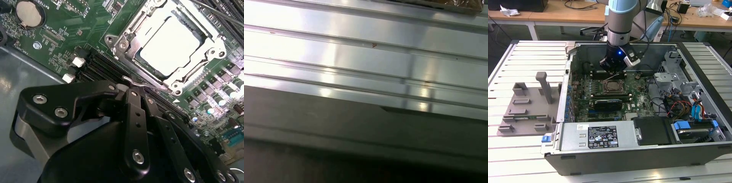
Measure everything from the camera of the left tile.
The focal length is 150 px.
how about the cpu @ 172,41, is it farther than 0.07 m from the camera
Write 1 for yes and 0 for no. Answer: 1
How far does pixel 9,94 lie from the point of view of this shot in metres? No need to be exact. Tell me briefly. Answer: Its depth is about 0.17 m.
From the camera's point of view, which is nearer: the round coin battery @ 29,14 or pixel 153,160? Tell me briefly. Answer: Looks like pixel 153,160.
